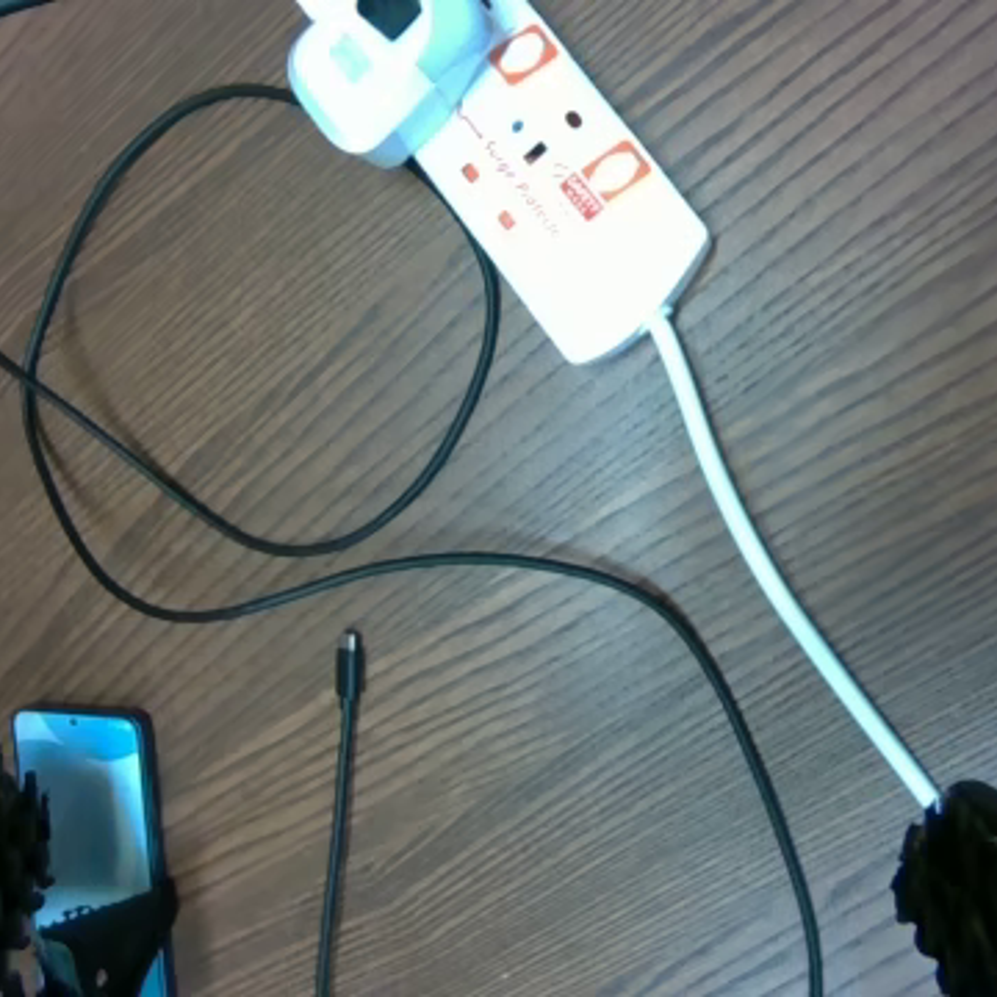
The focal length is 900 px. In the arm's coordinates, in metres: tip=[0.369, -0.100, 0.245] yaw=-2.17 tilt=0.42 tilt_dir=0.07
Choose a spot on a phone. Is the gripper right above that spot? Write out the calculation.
Phone: pixel (84, 746)
Spot straight below the gripper: (682, 520)
Offset right in the picture ≈ -0.269 m
Offset up in the picture ≈ -0.116 m
Picture right, in the arm's axes = (cos(yaw), sin(yaw)) = (cos(-2.17), sin(-2.17)) = (-0.564, -0.826)
Picture up, in the arm's axes = (-sin(yaw), cos(yaw)) = (0.826, -0.564)
Move = offset right × picture right + offset up × picture up = -0.269 × (-0.564, -0.826) + (-0.116) × (0.826, -0.564) = (0.056, 0.288) m
Target = tip + move = (0.369, -0.100) + (0.056, 0.288) = (0.425, 0.188) m
Length of the move = √(0.056² + 0.288²) = 0.293 m
Lined up (within 0.02 m)? 0.293 ≥ 0.02, so no
